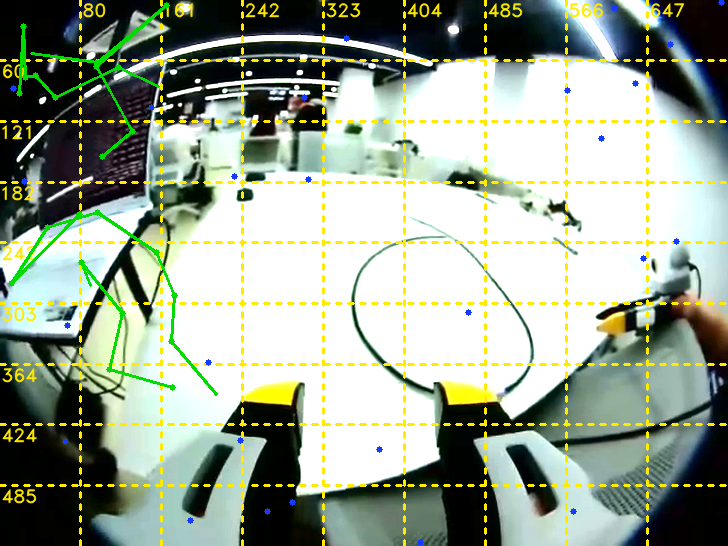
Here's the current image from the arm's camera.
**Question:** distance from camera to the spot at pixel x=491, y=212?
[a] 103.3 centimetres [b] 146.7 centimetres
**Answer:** [a] 103.3 centimetres

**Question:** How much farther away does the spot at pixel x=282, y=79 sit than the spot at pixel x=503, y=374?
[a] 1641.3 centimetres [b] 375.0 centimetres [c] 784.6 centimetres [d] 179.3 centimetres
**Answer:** [b] 375.0 centimetres

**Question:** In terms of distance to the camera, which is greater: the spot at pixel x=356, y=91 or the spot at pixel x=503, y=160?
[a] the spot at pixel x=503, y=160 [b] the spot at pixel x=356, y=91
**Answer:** [b] the spot at pixel x=356, y=91

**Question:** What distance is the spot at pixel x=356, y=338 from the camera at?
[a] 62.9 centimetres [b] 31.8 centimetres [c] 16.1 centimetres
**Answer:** [b] 31.8 centimetres

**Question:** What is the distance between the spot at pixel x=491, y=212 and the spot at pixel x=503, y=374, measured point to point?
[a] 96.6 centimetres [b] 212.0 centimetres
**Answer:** [a] 96.6 centimetres

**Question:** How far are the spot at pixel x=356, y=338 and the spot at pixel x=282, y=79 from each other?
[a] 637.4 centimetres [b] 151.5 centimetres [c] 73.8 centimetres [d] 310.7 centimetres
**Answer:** [a] 637.4 centimetres

